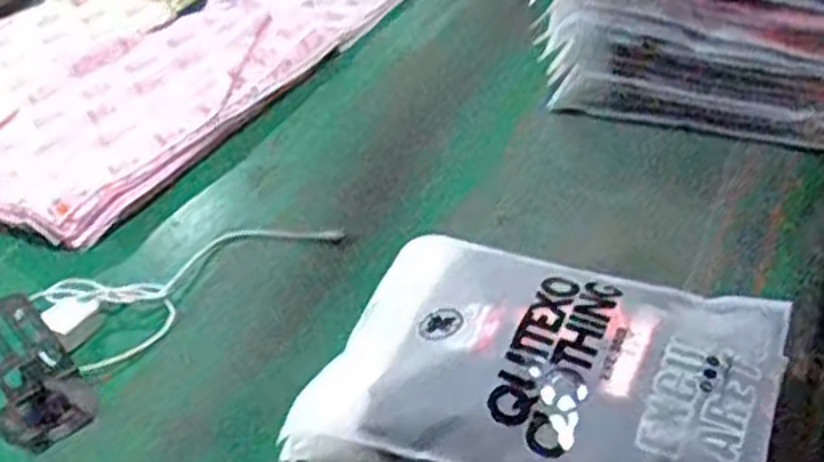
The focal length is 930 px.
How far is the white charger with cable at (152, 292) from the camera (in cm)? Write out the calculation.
Edge pixels: (78, 368), (345, 234)
Real size ≈ 29.3 cm
Size in pixels = √((345 − 78)² + (368 − 234)²) = 299 px
Distance from the camera = focal length × real size ÷ size in pixels = 930 × 29.3 ÷ 299 = 91.1 cm
